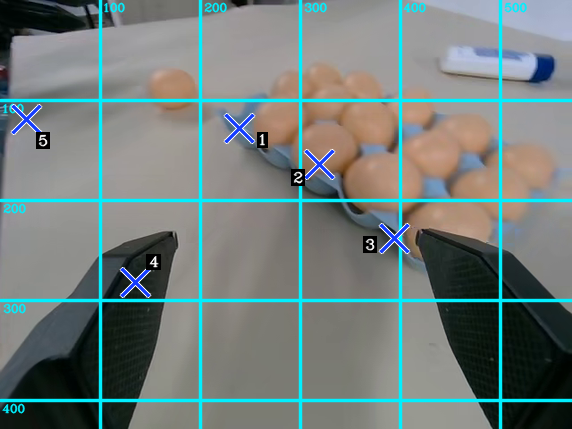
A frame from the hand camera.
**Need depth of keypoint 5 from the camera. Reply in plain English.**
From the lens, keypoint 5 is about 39 cm away.

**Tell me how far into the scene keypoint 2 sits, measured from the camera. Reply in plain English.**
In camera coordinates, keypoint 2 has a depth of 25 cm.

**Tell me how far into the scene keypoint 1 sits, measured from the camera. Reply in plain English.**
In camera coordinates, keypoint 1 has a depth of 32 cm.

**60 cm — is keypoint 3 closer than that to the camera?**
Yes

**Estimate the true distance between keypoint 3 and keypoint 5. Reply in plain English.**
Measured point to point, keypoint 3 and keypoint 5 are 41 cm apart.

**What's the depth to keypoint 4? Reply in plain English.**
In this image, the depth of keypoint 4 is roughly 7 cm.

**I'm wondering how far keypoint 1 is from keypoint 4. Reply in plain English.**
The actual distance between keypoint 4 and keypoint 1 is close to 26 cm.

